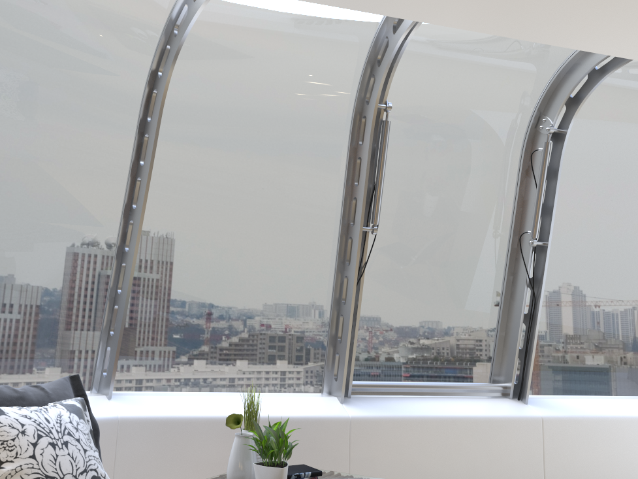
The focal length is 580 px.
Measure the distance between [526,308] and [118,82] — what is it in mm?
3636

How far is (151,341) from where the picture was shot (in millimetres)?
4189

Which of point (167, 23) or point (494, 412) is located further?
point (494, 412)

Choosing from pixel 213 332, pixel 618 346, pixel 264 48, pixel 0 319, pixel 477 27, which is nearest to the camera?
pixel 477 27

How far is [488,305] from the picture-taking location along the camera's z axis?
4.81 metres

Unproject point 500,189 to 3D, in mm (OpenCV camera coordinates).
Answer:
(1471, -408, 4696)

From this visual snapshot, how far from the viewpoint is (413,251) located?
4.59m

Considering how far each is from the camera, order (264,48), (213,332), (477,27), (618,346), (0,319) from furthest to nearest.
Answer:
(618,346) > (213,332) > (264,48) > (0,319) > (477,27)

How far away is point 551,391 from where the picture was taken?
5061mm

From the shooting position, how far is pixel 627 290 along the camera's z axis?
5119 millimetres

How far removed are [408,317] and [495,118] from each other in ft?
5.62

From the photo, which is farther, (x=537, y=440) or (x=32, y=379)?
(x=537, y=440)

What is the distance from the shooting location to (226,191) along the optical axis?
418cm

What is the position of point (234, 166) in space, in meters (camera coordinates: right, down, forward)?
(-0.61, -0.53, 4.17)

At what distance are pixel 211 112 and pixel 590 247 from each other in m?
3.35

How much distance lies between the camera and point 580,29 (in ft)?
10.6

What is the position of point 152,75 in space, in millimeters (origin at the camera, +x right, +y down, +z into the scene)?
(-1119, -1102, 3883)

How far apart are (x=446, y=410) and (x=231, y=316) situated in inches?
69.0

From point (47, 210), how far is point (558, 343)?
416 cm

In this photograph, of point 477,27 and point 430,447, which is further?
point 430,447

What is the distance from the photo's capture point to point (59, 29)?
343 centimetres

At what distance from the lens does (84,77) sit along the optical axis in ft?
11.9

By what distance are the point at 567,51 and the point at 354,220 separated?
6.36 ft
